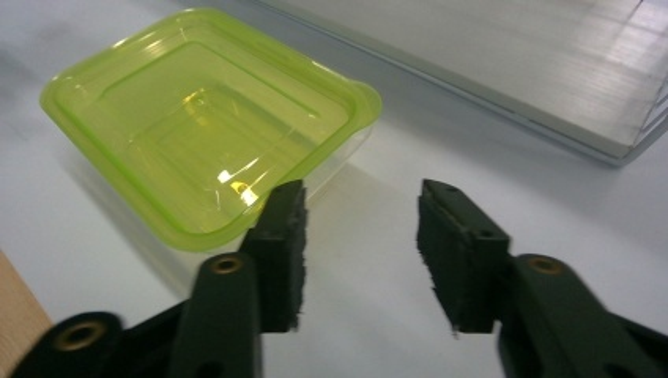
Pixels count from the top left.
Q1. Okay, the surface at (x=194, y=331) versus the surface at (x=608, y=109): which one's closer to the camera?
A1. surface at (x=194, y=331)

Q2. How much distance lies between the surface at (x=585, y=211) and the surface at (x=240, y=282), point to point (cm)?
A2. 18.9

Q3. Depth-wise, which is further back, the surface at (x=240, y=282) or the surface at (x=448, y=85)?
A3. surface at (x=448, y=85)

Q4. The surface at (x=585, y=211) or the surface at (x=229, y=155): which one is farther away from the camera?
A4. surface at (x=229, y=155)

Q5. How far is the surface at (x=85, y=199) from where the picture was taken (cm)?
A5. 20.2

